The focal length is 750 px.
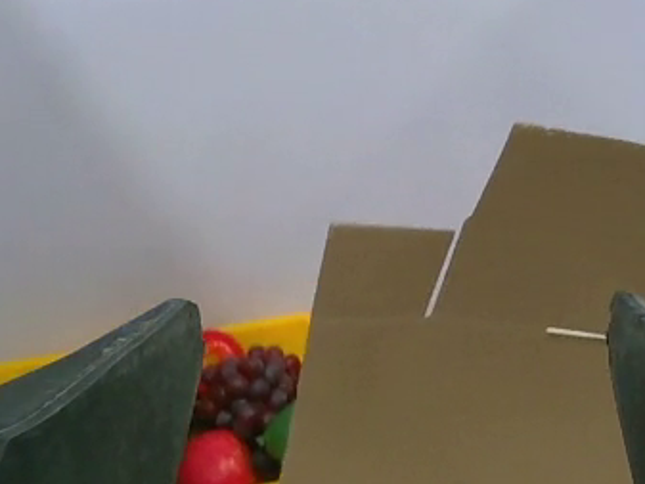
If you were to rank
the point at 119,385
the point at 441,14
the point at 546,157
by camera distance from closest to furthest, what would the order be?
the point at 119,385, the point at 546,157, the point at 441,14

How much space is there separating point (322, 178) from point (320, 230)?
2.55 inches

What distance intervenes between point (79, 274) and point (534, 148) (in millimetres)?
643

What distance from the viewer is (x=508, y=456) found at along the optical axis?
1.317ft

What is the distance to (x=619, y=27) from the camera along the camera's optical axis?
31.45 inches

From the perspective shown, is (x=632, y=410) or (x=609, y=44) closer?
(x=632, y=410)

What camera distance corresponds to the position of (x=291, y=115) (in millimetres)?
779

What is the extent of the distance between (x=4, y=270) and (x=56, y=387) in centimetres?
76.3

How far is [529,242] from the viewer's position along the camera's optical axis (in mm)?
312

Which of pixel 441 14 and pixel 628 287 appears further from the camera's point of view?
pixel 441 14

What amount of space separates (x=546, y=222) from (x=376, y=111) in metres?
0.508

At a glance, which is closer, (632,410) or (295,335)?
(632,410)

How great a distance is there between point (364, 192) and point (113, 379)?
740 millimetres

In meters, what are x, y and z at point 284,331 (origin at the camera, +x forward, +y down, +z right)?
(0.871, 0.103, -0.042)

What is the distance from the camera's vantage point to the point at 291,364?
2.609ft

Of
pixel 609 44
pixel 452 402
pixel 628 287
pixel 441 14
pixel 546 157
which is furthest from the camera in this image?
pixel 609 44

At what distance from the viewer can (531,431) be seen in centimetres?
38.8

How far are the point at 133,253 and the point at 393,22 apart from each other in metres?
0.368

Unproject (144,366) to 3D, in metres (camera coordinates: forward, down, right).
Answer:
(0.120, 0.019, -0.027)

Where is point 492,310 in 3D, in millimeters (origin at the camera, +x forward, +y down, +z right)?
(340, 32, 79)

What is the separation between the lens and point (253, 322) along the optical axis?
88.4cm

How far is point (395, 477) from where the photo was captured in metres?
0.419

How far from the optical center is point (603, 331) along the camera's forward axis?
1.121 ft
